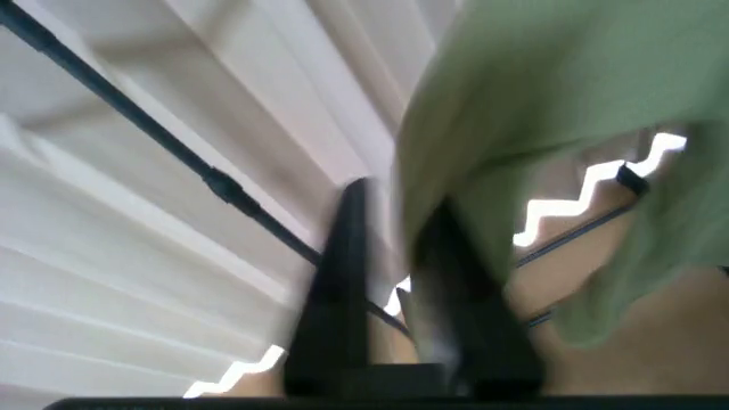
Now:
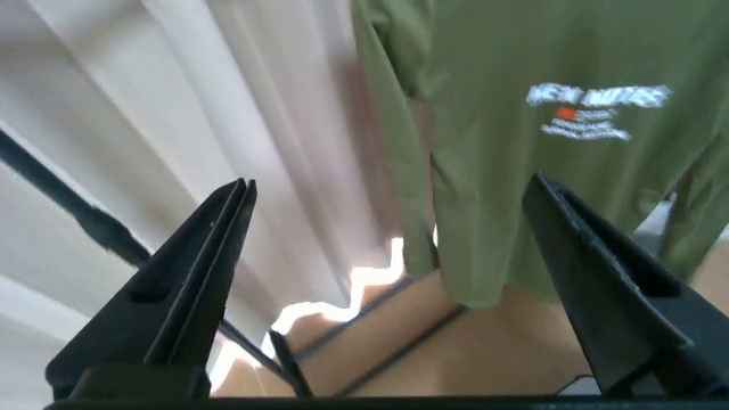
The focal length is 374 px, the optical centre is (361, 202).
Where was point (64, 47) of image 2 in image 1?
[197, 38]
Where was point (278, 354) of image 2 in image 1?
[401, 310]
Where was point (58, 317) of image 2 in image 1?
[220, 256]
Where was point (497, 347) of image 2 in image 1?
[652, 336]
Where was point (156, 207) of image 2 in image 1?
[280, 169]
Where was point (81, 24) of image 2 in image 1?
[206, 16]
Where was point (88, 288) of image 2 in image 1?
[237, 235]
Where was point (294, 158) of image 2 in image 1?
[400, 119]
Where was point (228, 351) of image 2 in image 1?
hidden
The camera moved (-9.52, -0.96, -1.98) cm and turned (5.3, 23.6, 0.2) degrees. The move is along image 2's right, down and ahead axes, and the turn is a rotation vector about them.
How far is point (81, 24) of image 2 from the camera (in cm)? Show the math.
Match in image 1: (206, 16)
Lens distortion: small
Corrected for the turn = (206, 16) rotated by (-5.3, -23.6, -0.2) degrees = (-13, 8)
Shift in x = -13 - 81 = -94 px
Pixels from centre = -13 - 361 = -374 px
Depth = (focal length * move right - pixels from centre * move ahead) / shift = (374 * (-9.52) - (-374) * (-1.98)) / (-94) = (-3560.48 - 740.52) / (-94) = -4301 / (-94) = 45.8 cm
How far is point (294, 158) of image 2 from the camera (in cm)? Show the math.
Match in image 1: (400, 119)
Lens distortion: small
Corrected for the turn = (400, 119) rotated by (-5.3, -23.6, -0.2) degrees = (242, 152)
Shift in x = 242 - 294 = -52 px
Pixels from centre = 242 - 361 = -119 px
Depth = (focal length * move right - pixels from centre * move ahead) / shift = (374 * (-9.52) - (-119) * (-1.98)) / (-52) = (-3560.48 - 235.62) / (-52) = -3796.1 / (-52) = 73.0 cm
